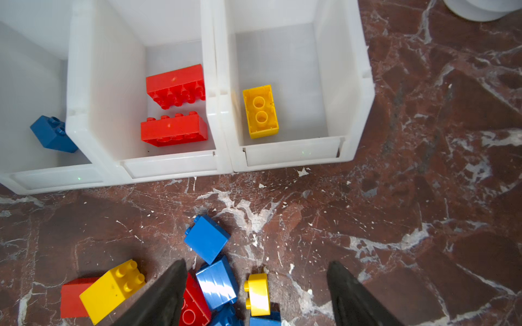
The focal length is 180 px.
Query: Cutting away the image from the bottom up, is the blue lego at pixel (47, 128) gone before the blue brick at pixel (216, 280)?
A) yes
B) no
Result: B) no
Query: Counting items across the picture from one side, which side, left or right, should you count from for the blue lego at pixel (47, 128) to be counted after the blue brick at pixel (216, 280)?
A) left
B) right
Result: B) right
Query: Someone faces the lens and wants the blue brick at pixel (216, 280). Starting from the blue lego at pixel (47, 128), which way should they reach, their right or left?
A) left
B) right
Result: A) left
